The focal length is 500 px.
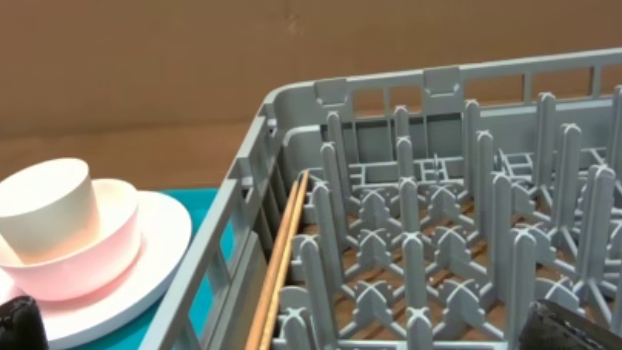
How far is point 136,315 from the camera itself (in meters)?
0.36

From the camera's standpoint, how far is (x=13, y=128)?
76.4 centimetres

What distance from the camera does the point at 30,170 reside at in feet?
1.29

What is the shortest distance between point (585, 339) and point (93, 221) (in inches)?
14.36

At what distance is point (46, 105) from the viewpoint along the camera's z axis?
0.73 metres

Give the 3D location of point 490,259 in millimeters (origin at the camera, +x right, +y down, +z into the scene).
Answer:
(114, 53, 330)

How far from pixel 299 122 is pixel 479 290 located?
0.695 feet

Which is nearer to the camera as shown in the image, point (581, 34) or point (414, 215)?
point (414, 215)

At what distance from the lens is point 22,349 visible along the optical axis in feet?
0.28

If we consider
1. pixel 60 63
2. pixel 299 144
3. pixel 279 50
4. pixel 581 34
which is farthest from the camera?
pixel 60 63

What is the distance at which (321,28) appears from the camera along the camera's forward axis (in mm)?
589

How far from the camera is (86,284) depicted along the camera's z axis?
0.37 m

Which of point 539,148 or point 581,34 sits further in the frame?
point 581,34

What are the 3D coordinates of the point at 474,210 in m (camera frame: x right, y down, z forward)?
(0.132, 0.028, 0.415)

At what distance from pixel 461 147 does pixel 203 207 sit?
24.7 centimetres

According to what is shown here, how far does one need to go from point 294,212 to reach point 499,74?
208 millimetres

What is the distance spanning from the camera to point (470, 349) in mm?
286

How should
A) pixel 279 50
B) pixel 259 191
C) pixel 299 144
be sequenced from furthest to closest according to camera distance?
1. pixel 279 50
2. pixel 299 144
3. pixel 259 191

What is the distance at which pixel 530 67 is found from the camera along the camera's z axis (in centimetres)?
42.1

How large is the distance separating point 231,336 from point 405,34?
0.41 m

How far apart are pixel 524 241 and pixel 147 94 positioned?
563 millimetres

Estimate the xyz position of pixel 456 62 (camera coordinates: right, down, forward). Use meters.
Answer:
(0.167, -0.131, 0.582)

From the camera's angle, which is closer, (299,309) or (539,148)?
(299,309)
